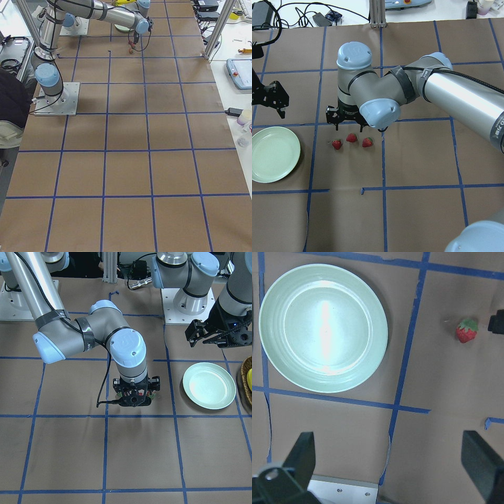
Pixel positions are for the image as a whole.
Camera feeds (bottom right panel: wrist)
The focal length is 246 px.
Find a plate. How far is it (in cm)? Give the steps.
Pixel: (323, 328)
Opposite edges: (315, 264), (331, 392)
Apparent span = √((331 - 315)² + (392 - 264)²) = 129 px
Physical span ≈ 19.5 cm
Depth = focal length · physical span / apparent span = 246 · 19.5 / 129 = 37.2 cm
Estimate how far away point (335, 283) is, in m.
0.352
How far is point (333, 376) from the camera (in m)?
0.410
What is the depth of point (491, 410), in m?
0.436
